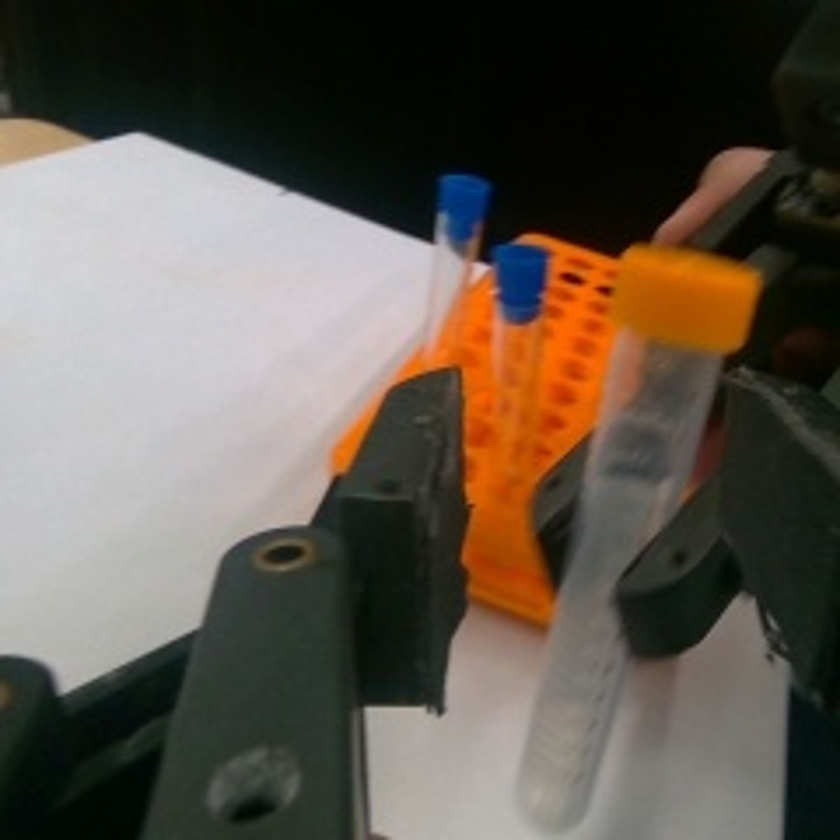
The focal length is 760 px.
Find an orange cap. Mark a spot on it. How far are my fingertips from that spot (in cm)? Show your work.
Where the fingertips would meet: pixel (586, 463), depth ≈ 11.2 cm
Orange cap: pixel (684, 295), depth ≈ 10.8 cm
Ahead = object depth - fingertip depth = 10.8 - 11.2 = -0.4 cm
Right of the fingertips ≈ 1.4 cm
Down from the fingertips ≈ -2.4 cm
Total distance = sqrt(ahead^2 + right^2 + down^2) = sqrt((-0.4)^2 + 1.4^2 + (-2.4)^2) = 2.8 cm
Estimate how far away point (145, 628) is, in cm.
23.5
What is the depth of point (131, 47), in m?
1.251
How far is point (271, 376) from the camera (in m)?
0.354
